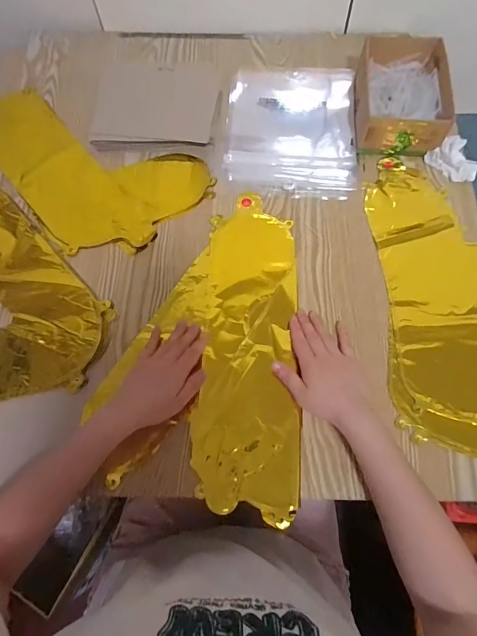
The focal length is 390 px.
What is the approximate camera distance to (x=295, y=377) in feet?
1.559

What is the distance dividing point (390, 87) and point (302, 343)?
46.7 cm

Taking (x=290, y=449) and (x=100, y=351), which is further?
(x=100, y=351)

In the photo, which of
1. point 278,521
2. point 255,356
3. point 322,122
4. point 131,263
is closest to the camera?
point 278,521

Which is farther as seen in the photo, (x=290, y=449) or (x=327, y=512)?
(x=327, y=512)

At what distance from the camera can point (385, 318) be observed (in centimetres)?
53.0

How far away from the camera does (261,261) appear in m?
0.556

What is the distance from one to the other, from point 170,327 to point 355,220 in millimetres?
314

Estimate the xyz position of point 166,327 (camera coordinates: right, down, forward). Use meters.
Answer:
(-0.095, 0.013, 0.524)

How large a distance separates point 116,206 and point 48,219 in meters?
0.103

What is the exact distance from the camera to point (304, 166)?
629mm

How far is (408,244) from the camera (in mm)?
568

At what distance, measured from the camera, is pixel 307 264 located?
56.0 cm

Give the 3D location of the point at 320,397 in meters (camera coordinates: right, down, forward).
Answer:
(0.095, 0.093, 0.459)

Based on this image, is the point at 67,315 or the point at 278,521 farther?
the point at 67,315

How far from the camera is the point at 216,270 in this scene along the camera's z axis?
554 millimetres

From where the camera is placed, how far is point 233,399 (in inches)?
19.21

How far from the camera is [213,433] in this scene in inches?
18.68

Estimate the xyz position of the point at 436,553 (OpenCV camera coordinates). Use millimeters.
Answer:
(186, 221, 369)

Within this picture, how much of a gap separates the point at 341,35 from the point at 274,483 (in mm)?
812

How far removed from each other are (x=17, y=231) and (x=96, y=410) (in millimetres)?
308

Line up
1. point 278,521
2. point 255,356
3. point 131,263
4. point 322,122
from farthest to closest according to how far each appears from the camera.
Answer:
point 322,122
point 131,263
point 255,356
point 278,521

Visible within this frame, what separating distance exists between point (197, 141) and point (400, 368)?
0.449 metres
